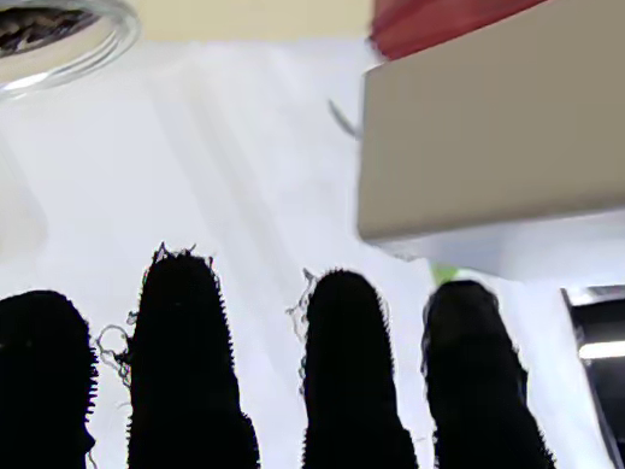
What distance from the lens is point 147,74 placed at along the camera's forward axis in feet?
2.25

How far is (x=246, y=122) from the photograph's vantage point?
76.7cm

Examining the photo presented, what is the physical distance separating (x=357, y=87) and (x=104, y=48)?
29.25 inches

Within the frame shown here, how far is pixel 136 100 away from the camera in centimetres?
66.5

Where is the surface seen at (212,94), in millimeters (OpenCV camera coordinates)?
(-108, -156, 743)

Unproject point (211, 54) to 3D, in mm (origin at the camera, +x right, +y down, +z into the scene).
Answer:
(-112, -204, 760)

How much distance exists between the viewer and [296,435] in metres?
0.66

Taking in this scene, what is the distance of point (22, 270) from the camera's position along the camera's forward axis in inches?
20.88

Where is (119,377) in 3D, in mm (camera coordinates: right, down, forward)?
(-154, 116, 553)

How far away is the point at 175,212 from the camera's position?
2.141 feet

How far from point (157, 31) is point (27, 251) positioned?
258mm

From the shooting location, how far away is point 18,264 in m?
0.53

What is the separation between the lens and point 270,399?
2.141ft

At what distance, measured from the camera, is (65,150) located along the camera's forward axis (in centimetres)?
59.2
